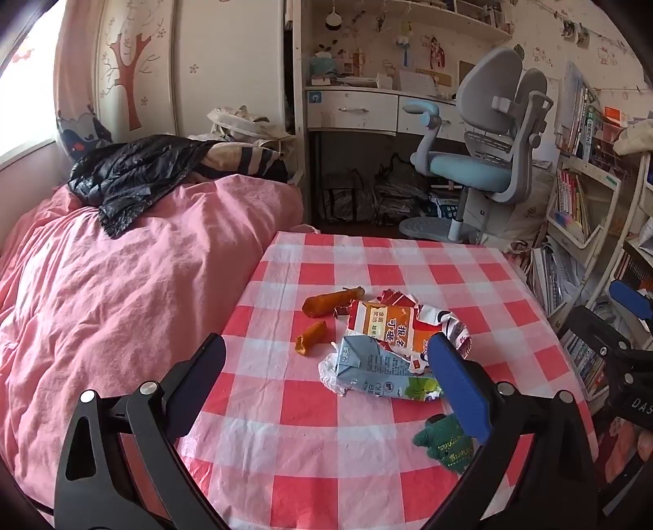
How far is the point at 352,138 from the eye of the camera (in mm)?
1495

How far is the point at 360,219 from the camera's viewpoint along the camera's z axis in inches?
58.51

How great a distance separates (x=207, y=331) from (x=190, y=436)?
140 millimetres

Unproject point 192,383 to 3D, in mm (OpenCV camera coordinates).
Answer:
(-49, 43, 76)

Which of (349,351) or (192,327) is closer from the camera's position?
(349,351)

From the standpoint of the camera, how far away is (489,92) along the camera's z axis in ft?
1.572

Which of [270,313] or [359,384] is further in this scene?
[270,313]

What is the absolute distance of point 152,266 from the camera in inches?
12.96

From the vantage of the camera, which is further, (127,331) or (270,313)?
(270,313)

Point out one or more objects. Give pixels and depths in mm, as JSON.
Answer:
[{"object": "flattened blue-grey carton", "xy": [372, 367], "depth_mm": 221}, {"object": "orange-and-white wrapper", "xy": [392, 322], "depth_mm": 240}, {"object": "checked tablecloth", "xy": [359, 253], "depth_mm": 458}, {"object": "pink bed", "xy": [123, 306], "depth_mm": 253}, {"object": "black plastic sheet", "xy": [131, 175], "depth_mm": 551}]

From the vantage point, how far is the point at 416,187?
1.482 meters

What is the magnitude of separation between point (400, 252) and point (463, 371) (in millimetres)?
400

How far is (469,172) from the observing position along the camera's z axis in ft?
2.109

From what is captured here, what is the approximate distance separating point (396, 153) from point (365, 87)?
68.2 cm

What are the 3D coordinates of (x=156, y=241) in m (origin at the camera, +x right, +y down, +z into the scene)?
(-0.311, -0.043, 0.390)

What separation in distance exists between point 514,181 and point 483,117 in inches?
8.29

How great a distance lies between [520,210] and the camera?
760 millimetres

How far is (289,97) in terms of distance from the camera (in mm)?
930
